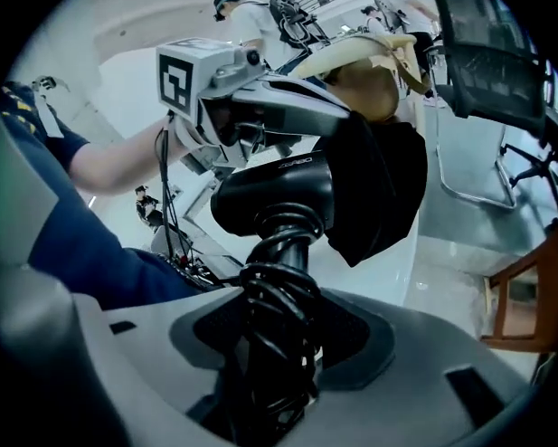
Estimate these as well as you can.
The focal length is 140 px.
- Quick check: how far is the hair dryer seen at (x=272, y=198) from the spot at pixel (x=288, y=273) (centimetres)? Number only.
= 6.2
- What depth would a depth sensor at the camera report for the hair dryer seen at (x=272, y=198) (centimetres)? Number only.
= 11.4
- Distance of the spot at pixel (x=216, y=115) from the lens (centimetres)? Number only.
= 10.2
- Could you estimate how far the spot at pixel (x=293, y=109) is from the camera (centimetres)? Number only.
= 8.6
- I need the actual distance from the spot at pixel (x=293, y=109) to the spot at pixel (x=327, y=118), not the on-screen one. I need it in centimetres. Number only.
= 2.8
